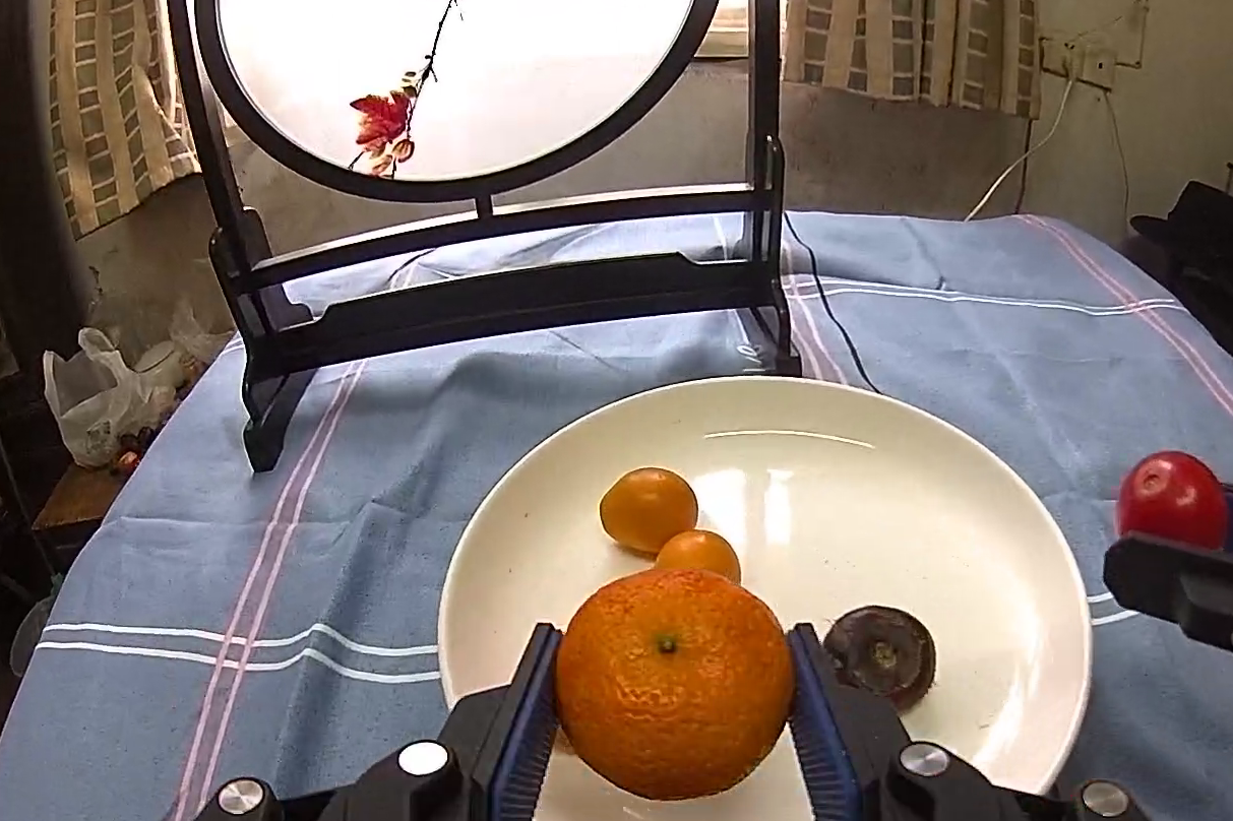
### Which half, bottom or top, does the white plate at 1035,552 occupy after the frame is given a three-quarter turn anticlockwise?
bottom

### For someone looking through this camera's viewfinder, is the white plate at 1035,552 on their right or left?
right

